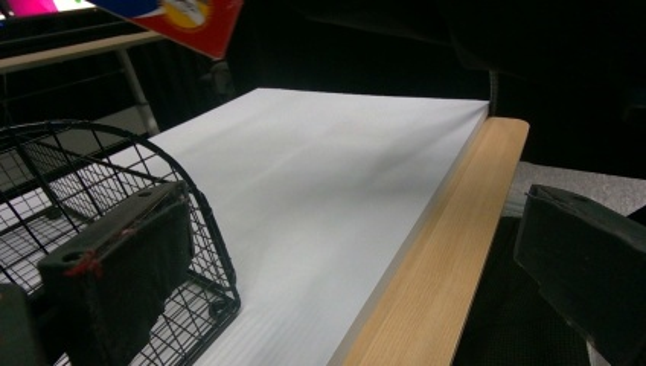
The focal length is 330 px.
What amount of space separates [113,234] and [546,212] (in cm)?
9.4

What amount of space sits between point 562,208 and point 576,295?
0.019m

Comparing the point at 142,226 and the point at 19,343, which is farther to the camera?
the point at 142,226

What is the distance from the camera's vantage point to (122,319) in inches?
2.48

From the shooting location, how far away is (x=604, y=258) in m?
0.066

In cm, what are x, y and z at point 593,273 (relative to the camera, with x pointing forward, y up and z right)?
(6.8, -1.9, 5.6)

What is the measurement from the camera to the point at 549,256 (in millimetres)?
78

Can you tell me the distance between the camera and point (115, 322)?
0.061 metres

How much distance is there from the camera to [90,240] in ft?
0.201

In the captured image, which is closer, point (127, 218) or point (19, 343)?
point (19, 343)

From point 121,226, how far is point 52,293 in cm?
1.6

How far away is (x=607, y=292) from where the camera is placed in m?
0.066

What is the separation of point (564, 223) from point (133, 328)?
0.095 meters

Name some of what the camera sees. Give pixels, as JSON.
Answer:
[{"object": "wooden table", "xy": [441, 229]}]

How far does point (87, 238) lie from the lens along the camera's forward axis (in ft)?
0.203

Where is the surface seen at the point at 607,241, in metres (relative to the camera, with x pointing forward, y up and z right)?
(0.065, -0.012, 0.056)

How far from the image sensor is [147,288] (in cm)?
7.0
